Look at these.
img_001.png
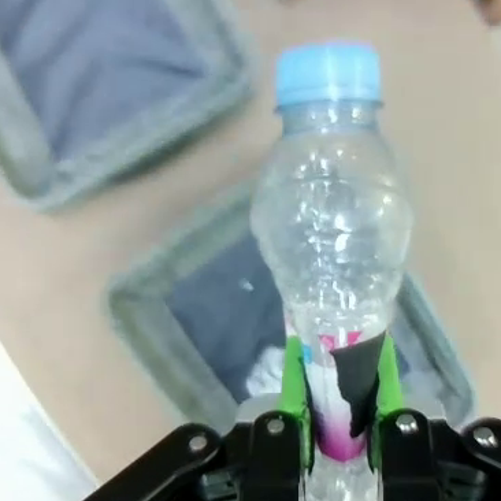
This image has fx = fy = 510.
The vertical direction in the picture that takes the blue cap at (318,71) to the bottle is down.
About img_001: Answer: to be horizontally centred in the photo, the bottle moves left.
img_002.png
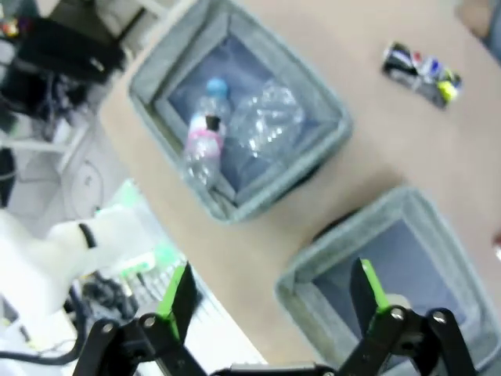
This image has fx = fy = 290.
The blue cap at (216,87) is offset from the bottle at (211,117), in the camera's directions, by 0.00 meters right, 0.06 meters up and 0.04 meters forward.
